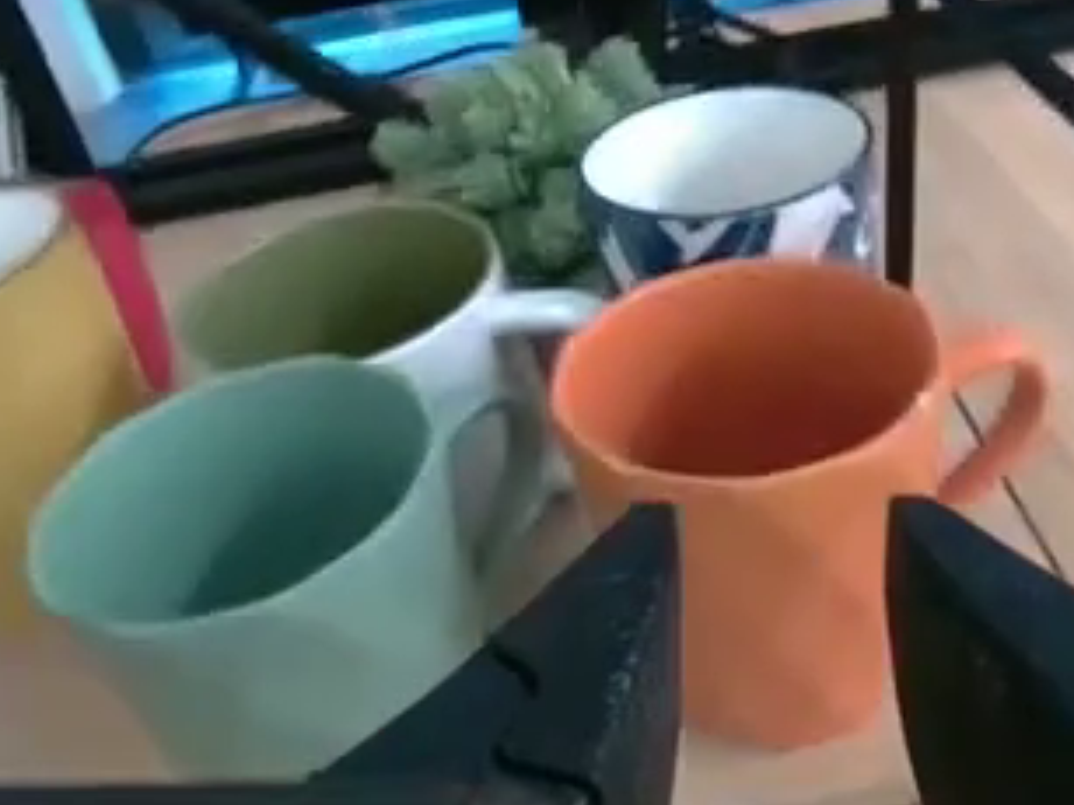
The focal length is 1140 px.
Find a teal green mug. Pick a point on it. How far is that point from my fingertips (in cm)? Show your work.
Where the fingertips would meet: pixel (790, 542), depth ≈ 10.9 cm
Teal green mug: pixel (257, 628), depth ≈ 21.2 cm
Forward = object depth − fingertip depth = 21.2 − 10.9 = 10.3 cm
Right of the fingertips ≈ -9.0 cm
Down from the fingertips ≈ 3.4 cm
Straight-line distance = √(forward² + right² + down²) = √(10.3² + (-9.0)² + 3.4²) = 14.1 cm
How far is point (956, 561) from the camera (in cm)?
8.9
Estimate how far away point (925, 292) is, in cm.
52.4
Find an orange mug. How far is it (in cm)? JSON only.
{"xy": [753, 383], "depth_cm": 29.6}
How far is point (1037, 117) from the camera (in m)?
0.655
